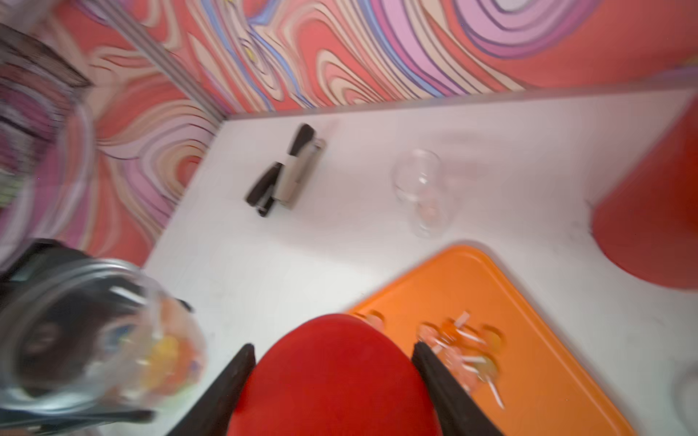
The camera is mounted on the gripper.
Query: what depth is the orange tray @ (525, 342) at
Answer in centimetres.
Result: around 25.3 centimetres
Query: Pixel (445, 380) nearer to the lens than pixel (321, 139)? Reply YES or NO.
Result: YES
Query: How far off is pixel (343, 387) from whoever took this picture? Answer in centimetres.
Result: around 7.5 centimetres
